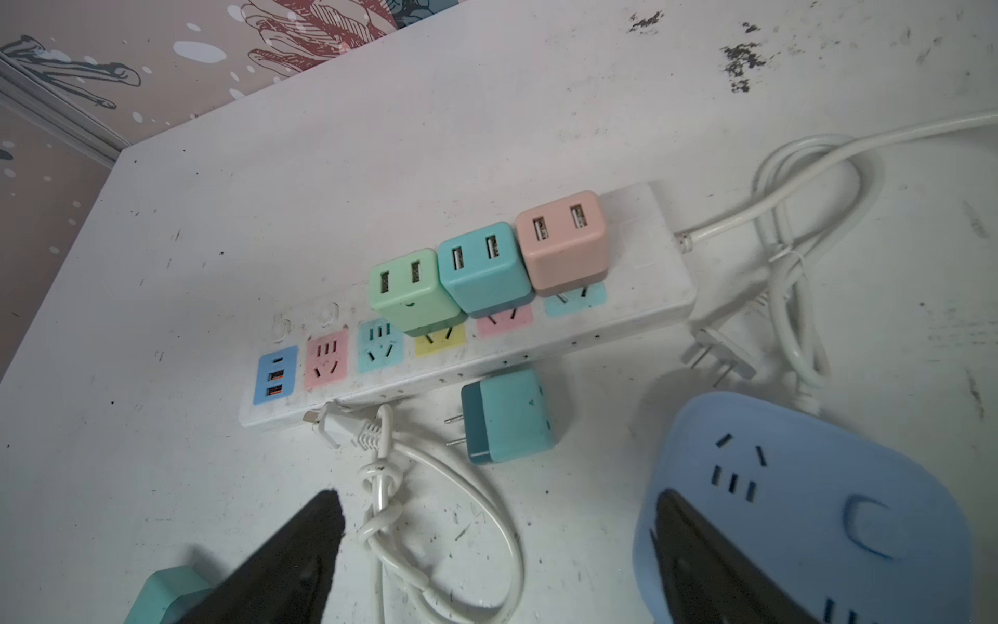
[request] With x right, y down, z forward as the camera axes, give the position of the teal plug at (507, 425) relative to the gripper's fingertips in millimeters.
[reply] (6, 9, 91)
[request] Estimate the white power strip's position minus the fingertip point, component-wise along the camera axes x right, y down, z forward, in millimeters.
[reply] (-73, -16, 127)
